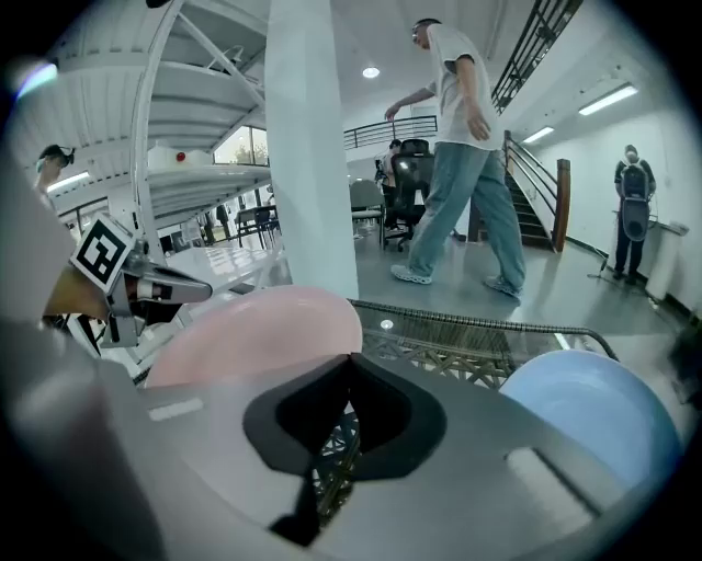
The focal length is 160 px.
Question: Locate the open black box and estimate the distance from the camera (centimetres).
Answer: I can't spot any open black box.

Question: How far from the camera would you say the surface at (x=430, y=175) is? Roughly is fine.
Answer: I'd estimate 145cm.

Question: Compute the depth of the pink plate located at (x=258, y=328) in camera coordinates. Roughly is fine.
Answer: Roughly 17cm from the viewpoint.

